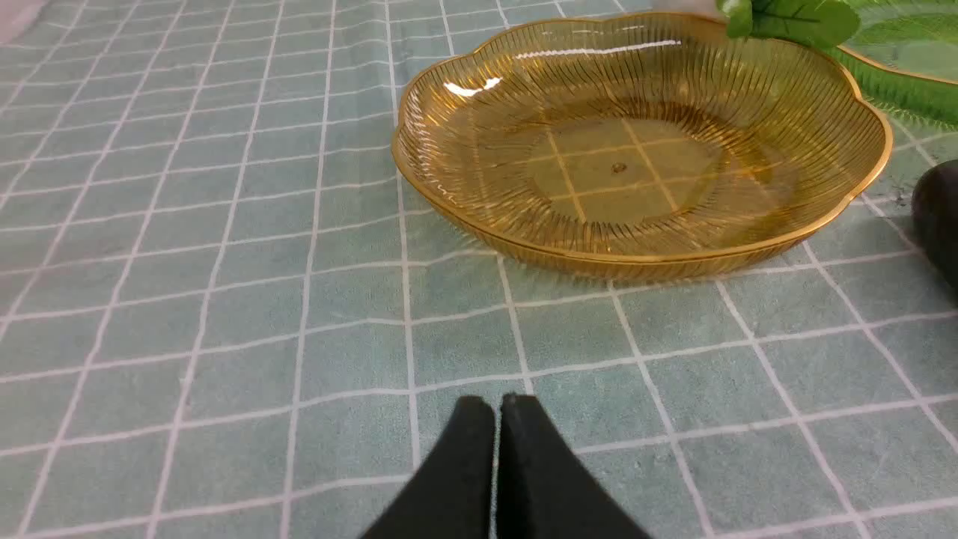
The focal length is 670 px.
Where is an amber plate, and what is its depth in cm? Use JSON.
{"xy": [614, 149], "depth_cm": 39.8}
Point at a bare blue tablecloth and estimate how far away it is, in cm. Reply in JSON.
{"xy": [187, 263], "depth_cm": 35.1}
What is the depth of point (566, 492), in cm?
8.3
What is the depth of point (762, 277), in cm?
31.1
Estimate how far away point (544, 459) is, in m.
0.09
